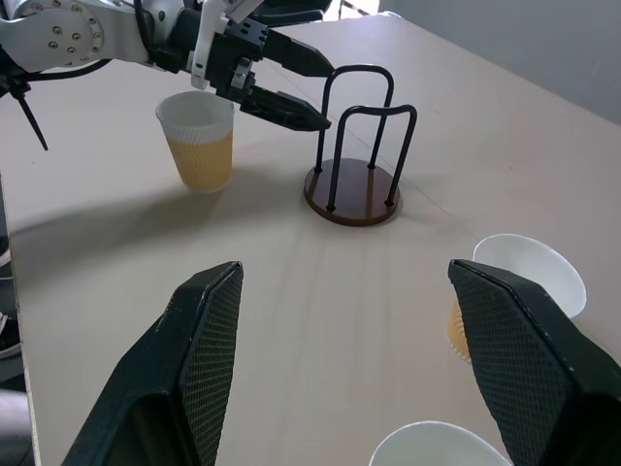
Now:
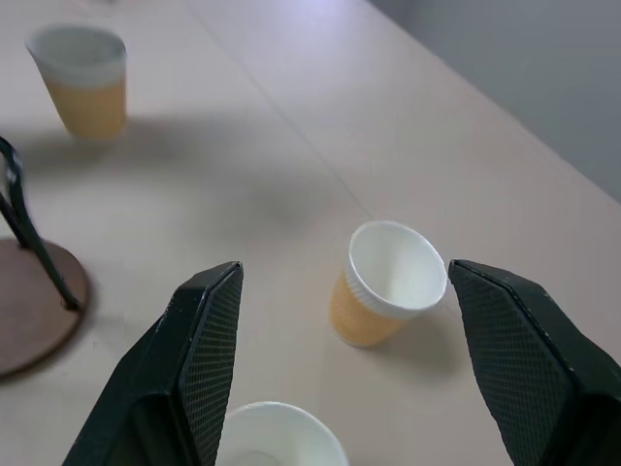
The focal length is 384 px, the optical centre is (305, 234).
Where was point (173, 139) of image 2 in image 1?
[273, 182]
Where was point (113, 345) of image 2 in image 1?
[249, 373]
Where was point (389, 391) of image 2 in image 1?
hidden
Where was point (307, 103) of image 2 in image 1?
[389, 135]
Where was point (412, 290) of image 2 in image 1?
hidden
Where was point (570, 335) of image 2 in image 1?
on the gripper
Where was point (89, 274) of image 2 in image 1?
hidden
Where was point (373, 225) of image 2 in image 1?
[491, 238]
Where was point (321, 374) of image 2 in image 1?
[456, 397]
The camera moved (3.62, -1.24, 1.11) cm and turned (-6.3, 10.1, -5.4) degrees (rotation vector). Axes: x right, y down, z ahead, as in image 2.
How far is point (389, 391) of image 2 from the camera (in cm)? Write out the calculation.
Match in image 1: hidden, so can't triangulate
Depth ~ 29.6 cm
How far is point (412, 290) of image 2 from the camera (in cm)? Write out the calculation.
Match in image 1: hidden, so can't triangulate
Depth ~ 29.0 cm
